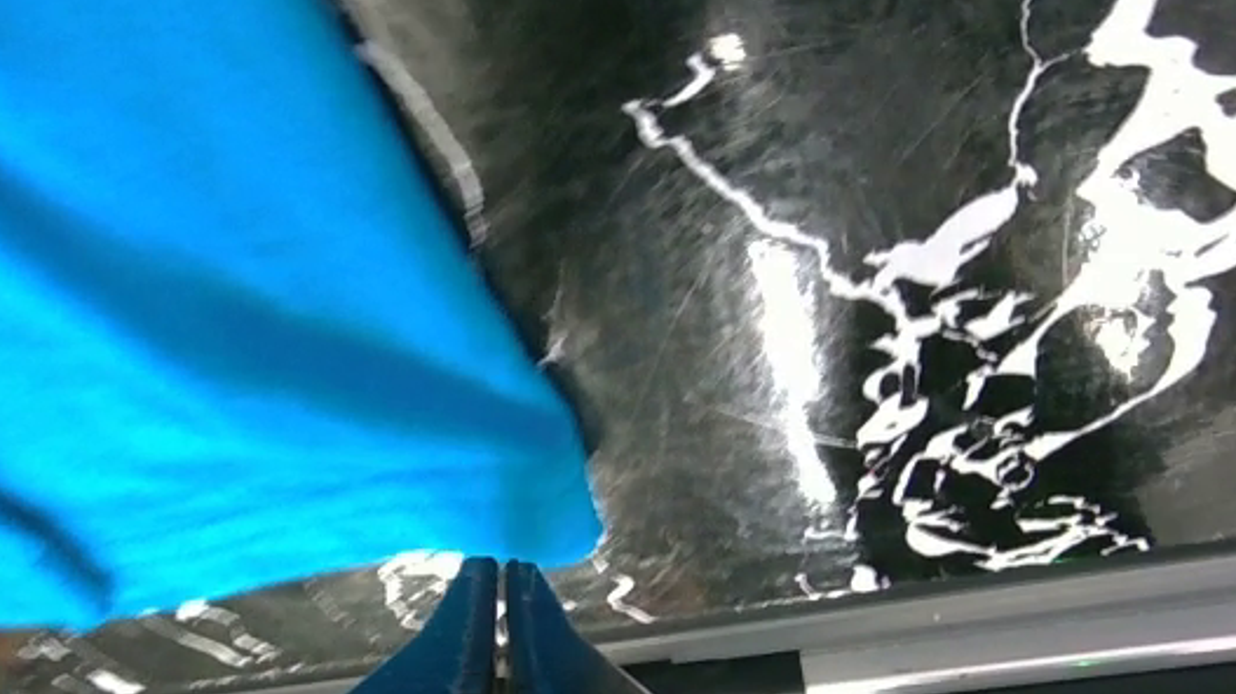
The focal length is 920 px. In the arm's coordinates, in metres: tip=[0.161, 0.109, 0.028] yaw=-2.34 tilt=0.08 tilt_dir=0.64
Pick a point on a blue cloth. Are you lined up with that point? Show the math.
Blue cloth: pixel (127, 331)
Going straight down, the gripper lands at: (505, 509)
Error right in the picture ≈ -0.052 m
Error up in the picture ≈ 0.040 m
Picture right, in the arm's axes = (cos(yaw), sin(yaw)) = (cos(-2.34), sin(-2.34)) = (-0.696, -0.718)
Picture up, in the arm's axes = (-sin(yaw), cos(yaw)) = (0.718, -0.696)
Move = error right × picture right + error up × picture up = -0.052 × (-0.696, -0.718) + 0.040 × (0.718, -0.696) = (0.065, 0.009) m
Goal = tip + move = (0.161, 0.109) + (0.065, 0.009) = (0.226, 0.118) m
Length of the move = √(0.065² + 0.009²) = 0.066 m
Lined up (within 0.02 m)? 0.066 ≥ 0.02, so no
